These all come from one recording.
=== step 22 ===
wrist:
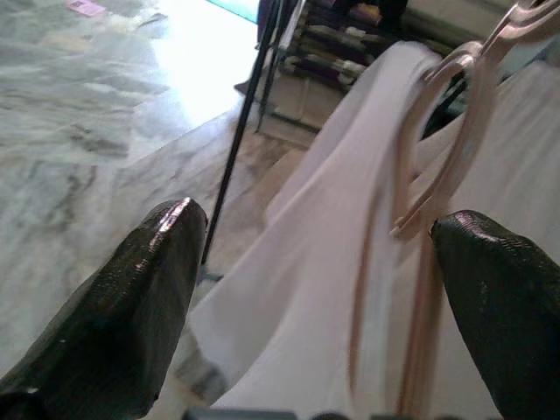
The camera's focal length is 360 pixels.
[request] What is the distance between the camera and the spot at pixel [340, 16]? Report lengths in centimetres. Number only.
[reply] 101.6
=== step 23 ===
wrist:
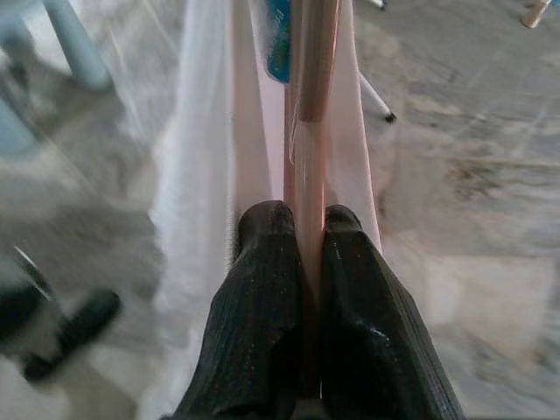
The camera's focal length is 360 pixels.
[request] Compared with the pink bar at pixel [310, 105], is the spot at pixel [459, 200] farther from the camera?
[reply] yes
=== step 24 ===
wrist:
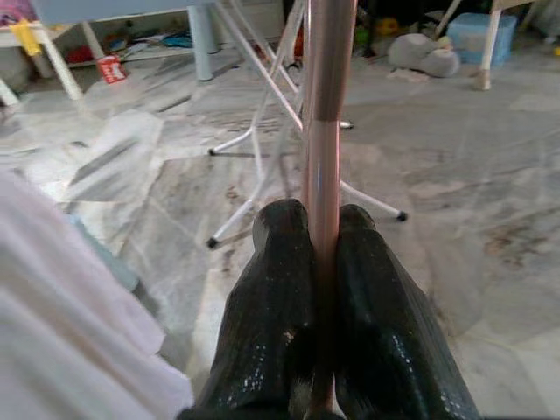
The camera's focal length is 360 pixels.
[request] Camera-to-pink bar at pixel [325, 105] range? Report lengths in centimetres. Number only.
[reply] 6.9
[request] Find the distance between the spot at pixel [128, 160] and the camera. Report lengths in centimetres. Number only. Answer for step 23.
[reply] 89.8
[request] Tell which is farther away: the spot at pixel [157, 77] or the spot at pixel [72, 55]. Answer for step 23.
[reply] spot at pixel [157, 77]
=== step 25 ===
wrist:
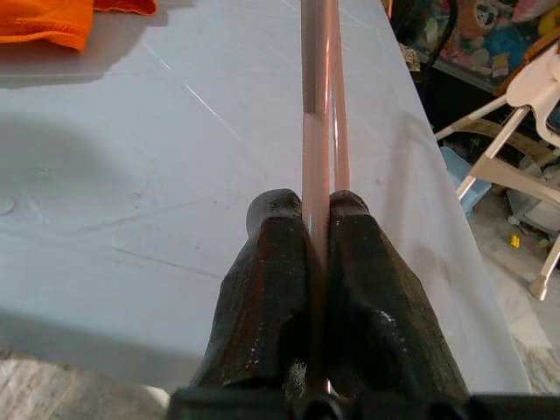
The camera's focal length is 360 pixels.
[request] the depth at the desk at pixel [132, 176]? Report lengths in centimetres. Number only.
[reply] 16.5
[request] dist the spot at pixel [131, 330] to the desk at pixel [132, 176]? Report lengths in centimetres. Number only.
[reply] 7.3
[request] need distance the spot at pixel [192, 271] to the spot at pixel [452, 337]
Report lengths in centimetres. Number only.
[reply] 12.0
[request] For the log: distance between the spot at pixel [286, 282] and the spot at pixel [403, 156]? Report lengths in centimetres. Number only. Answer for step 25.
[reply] 22.4
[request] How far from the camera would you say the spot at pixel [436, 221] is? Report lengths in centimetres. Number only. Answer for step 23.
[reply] 96.4
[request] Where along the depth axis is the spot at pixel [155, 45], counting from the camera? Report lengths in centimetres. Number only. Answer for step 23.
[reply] 106.1
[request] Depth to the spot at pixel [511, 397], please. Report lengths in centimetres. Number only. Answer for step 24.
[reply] 75.6
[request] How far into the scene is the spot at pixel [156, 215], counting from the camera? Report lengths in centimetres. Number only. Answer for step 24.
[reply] 124.9
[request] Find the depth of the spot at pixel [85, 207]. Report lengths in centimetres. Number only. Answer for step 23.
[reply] 84.7
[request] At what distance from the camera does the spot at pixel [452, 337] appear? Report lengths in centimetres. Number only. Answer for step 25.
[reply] 16.3
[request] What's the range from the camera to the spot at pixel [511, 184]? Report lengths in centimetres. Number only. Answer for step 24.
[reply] 117.2
